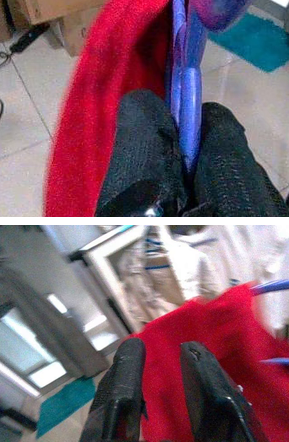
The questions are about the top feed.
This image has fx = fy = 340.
**Question:** Camera distance of the point at column 172, row 116?
1: 0.083 m
2: 0.030 m
3: 0.042 m
4: 0.059 m
**Answer:** 1

**Question:** Estimate depth: the point at column 124, row 100.
1: 0.118 m
2: 0.084 m
**Answer:** 2

**Question:** Where along the depth axis is the point at column 127, row 35, counting from the camera?
1: 0.239 m
2: 0.501 m
3: 0.054 m
4: 0.114 m
**Answer:** 4

**Question:** Distance of the point at column 163, row 171 from the lens?
1: 0.137 m
2: 0.294 m
3: 0.030 m
4: 0.064 m
**Answer:** 4

